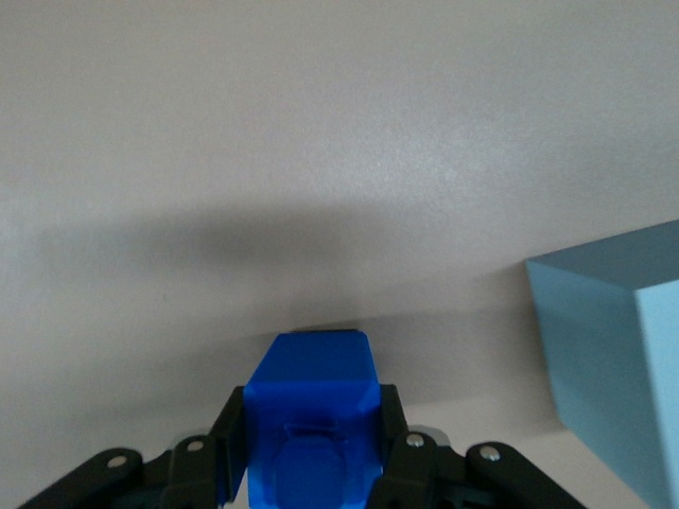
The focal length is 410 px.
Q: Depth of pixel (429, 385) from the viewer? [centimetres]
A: 21.0 centimetres
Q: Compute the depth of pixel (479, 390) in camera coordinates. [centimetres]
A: 21.0 centimetres
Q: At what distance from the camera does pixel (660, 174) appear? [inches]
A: 7.9 inches
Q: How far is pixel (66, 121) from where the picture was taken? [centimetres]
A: 19.5 centimetres
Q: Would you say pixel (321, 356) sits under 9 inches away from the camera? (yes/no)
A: Yes
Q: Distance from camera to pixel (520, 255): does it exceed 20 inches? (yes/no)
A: No
